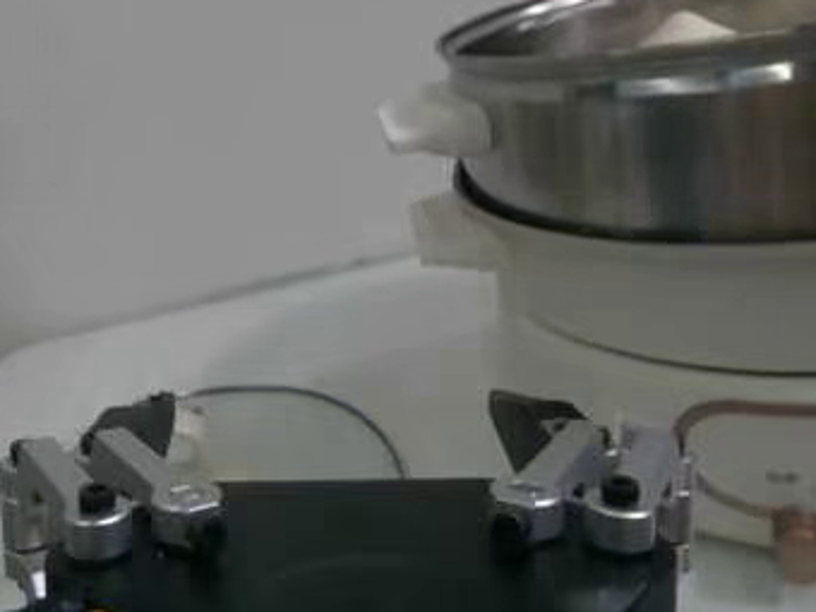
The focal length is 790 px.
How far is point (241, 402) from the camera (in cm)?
54.8
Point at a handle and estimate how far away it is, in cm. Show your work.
Location: (433, 121)
Endpoints: (384, 132), (483, 113)
Size in pixels = √((483 − 384)² + (132 − 113)²) = 101 px
True size ≈ 4.7 cm
Distance from the camera = focal length × true size ÷ size in pixels = 790 × 4.7 ÷ 101 = 36.8 cm
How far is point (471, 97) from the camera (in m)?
0.355
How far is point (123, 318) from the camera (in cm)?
74.8
